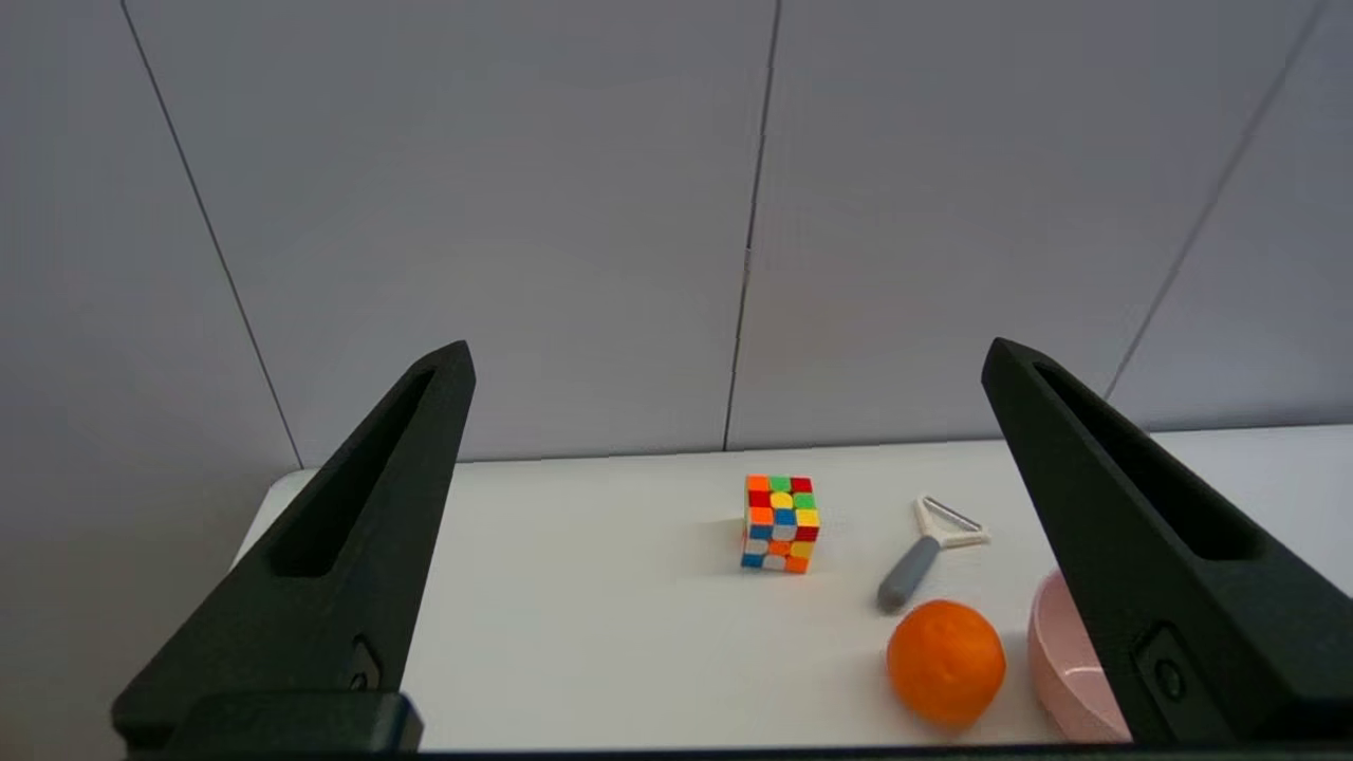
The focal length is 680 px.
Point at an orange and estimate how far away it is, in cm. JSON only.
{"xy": [946, 656], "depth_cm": 43.9}
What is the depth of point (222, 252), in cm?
49.8
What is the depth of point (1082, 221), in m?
0.57
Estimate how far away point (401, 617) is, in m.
0.09
